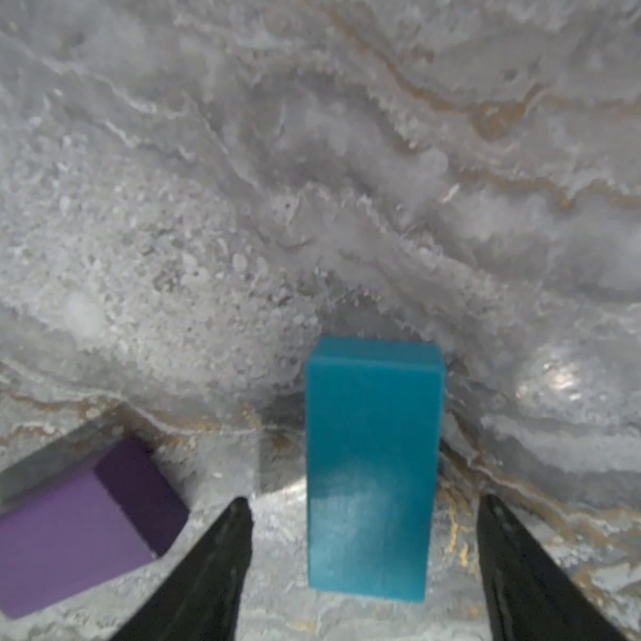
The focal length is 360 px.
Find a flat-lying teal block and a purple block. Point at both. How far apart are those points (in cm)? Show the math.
Flat-lying teal block: at (370, 473), depth ≈ 8.1 cm
Purple block: at (65, 528), depth ≈ 9.6 cm
Gap in the image plane ≈ 8.4 cm
Depth gap = 9.6 − 8.1 = 1.5 cm
Distance = √(gap in the image plane² + depth gap²) = √(8.4² + 1.5²) = 8.5 cm
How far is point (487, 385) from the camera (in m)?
0.091
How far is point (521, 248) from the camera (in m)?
0.082
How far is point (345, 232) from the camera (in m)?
0.086
